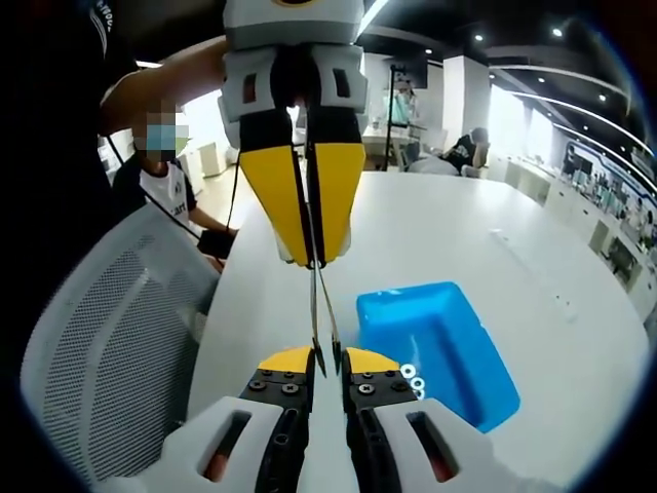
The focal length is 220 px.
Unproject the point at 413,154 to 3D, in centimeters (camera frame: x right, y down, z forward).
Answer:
(96.8, -113.0, 223.8)

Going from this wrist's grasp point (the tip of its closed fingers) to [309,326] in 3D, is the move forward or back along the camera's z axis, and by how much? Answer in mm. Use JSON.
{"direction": "forward", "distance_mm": 117}

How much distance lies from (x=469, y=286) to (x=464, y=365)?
5.75 inches

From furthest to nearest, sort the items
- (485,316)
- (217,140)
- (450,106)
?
1. (217,140)
2. (450,106)
3. (485,316)

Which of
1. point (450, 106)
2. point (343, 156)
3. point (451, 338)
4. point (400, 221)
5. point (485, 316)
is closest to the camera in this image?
point (343, 156)

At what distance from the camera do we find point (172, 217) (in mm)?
252

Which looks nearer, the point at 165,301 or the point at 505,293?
the point at 165,301

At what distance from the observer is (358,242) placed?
382 millimetres

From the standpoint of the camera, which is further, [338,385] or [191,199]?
[191,199]

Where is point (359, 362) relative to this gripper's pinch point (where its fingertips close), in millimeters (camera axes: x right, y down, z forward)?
(9, -13, -39)

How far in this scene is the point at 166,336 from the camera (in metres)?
0.194

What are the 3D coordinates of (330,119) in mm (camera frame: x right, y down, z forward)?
(0, -56, 80)

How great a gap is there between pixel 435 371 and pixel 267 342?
0.187 meters

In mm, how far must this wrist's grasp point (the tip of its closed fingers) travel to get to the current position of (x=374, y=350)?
106

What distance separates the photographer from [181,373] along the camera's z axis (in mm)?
186

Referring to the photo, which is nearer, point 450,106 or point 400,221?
point 400,221

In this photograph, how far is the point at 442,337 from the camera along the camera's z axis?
0.215 meters

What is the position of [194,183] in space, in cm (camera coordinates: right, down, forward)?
(-203.6, -101.3, 268.1)

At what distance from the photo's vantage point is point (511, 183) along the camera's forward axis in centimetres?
203.1

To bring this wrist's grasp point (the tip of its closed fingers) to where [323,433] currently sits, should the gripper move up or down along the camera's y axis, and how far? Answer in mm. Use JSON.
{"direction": "down", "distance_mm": 100}

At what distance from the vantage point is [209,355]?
0.655 feet

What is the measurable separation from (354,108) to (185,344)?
301mm

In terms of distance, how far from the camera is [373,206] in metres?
0.504

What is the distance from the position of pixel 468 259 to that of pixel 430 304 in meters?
0.177

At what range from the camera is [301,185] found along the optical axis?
0.081 meters

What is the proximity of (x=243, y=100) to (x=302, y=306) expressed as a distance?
23.7 cm

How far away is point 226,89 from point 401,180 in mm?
702
